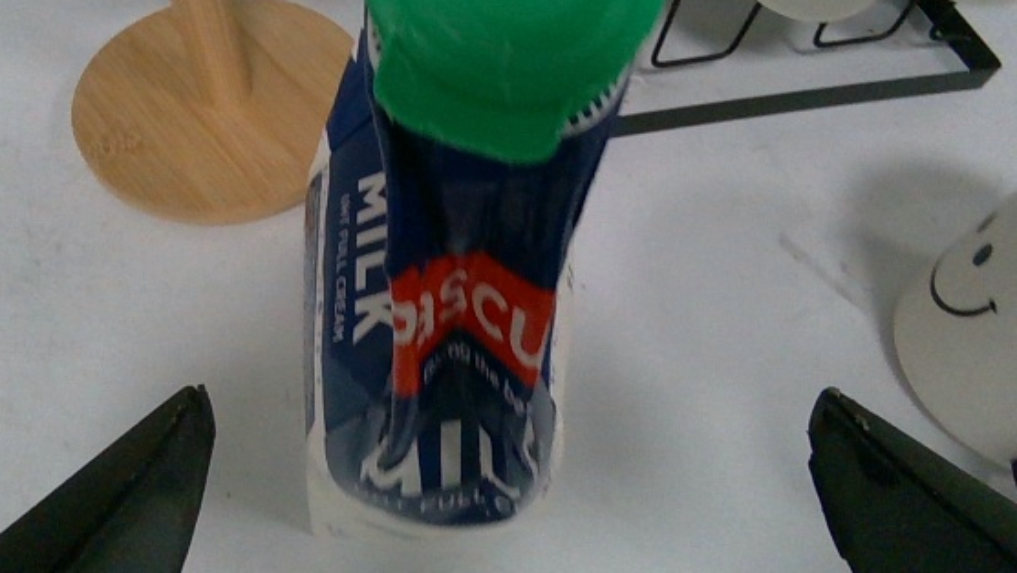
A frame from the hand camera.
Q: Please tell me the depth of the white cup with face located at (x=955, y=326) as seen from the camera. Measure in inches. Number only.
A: 9.6
